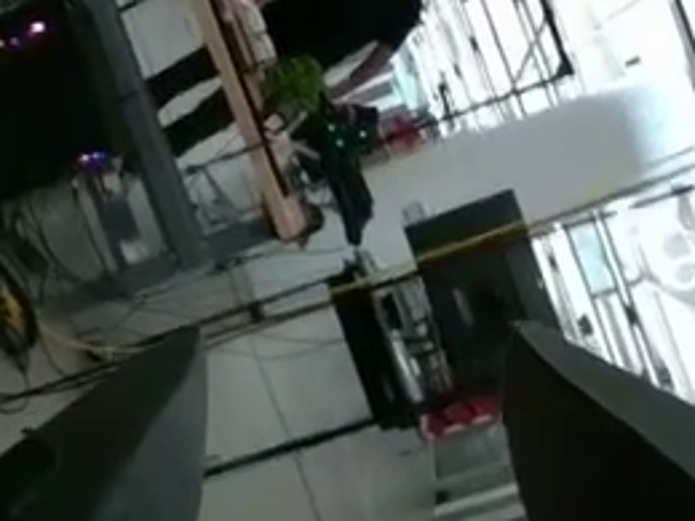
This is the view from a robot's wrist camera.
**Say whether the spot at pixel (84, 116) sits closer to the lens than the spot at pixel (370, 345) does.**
Yes

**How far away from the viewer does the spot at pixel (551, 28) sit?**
3.17 m

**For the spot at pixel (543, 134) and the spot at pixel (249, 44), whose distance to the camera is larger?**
The spot at pixel (543, 134)

